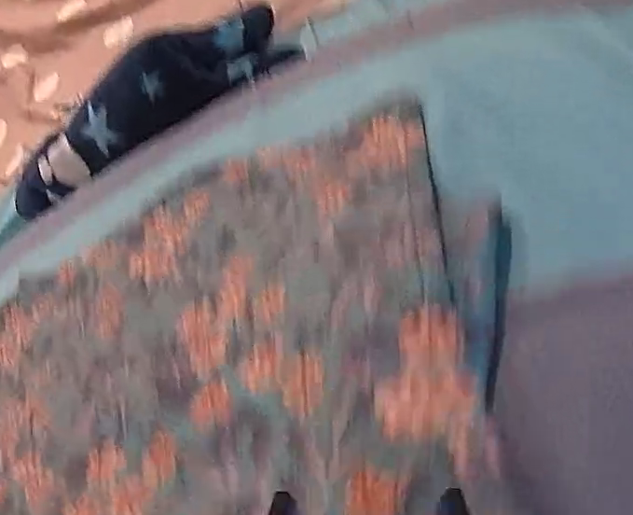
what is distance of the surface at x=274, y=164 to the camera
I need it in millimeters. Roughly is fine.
328 millimetres.
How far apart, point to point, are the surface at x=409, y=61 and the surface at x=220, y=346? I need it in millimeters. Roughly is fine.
236 millimetres.
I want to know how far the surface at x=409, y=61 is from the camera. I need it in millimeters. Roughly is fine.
368 millimetres.
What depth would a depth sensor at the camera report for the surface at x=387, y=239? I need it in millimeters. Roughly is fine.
232 millimetres.
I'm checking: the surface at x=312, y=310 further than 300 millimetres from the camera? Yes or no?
No.
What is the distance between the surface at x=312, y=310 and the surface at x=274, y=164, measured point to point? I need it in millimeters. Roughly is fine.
130 millimetres.
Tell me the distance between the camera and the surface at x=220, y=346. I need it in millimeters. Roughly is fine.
239 millimetres.
